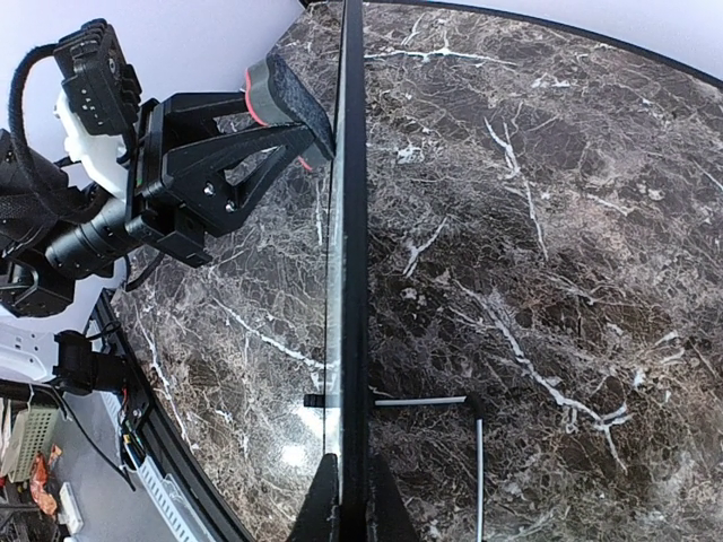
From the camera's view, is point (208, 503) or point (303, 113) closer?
point (303, 113)

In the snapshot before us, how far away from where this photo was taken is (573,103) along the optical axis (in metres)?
0.333

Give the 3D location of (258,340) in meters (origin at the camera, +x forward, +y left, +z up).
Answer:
(0.437, 0.108, -0.080)

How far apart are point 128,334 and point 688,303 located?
0.750 meters

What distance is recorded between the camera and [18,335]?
37.3 cm

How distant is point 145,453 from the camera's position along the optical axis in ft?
1.579

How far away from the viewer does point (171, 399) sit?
483 millimetres

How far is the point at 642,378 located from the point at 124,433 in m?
0.682

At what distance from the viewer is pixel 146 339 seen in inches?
21.64

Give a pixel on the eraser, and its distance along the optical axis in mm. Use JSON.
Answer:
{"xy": [284, 95], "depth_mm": 180}

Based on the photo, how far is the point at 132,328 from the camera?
1.892 feet

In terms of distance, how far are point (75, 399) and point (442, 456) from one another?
2.431 feet

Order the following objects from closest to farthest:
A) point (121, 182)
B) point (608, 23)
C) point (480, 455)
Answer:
1. point (121, 182)
2. point (480, 455)
3. point (608, 23)

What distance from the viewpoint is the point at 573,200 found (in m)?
0.311

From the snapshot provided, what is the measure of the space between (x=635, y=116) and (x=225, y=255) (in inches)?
20.52

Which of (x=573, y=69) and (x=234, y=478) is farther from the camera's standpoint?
(x=234, y=478)

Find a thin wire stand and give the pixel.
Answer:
(480, 454)

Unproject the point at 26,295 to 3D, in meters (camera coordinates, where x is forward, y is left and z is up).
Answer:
(0.223, 0.248, -0.018)

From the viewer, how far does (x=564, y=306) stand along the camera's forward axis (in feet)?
0.957
